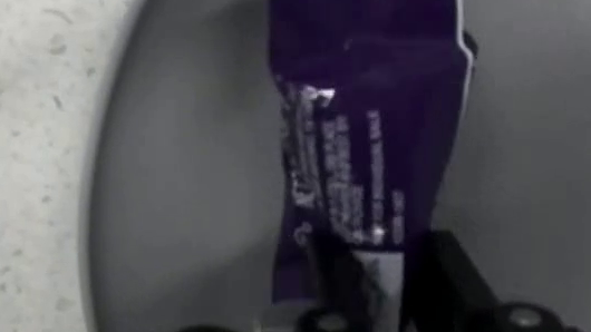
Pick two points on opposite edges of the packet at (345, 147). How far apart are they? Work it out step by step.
Real size: about 3.0 cm
Endpoints: (282, 147), (453, 147)
Size in the image = 453 - 282 = 171 px
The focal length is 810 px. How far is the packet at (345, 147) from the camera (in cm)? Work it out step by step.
Depth = focal length * real size / size in the image = 810 * 3.0 / 171 = 14.2 cm
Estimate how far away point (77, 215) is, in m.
0.198
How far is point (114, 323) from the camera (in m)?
0.194
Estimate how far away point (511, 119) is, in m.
0.177
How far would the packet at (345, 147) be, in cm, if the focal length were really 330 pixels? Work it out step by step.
Depth = focal length * real size / size in the image = 330 * 3.0 / 171 = 5.8 cm
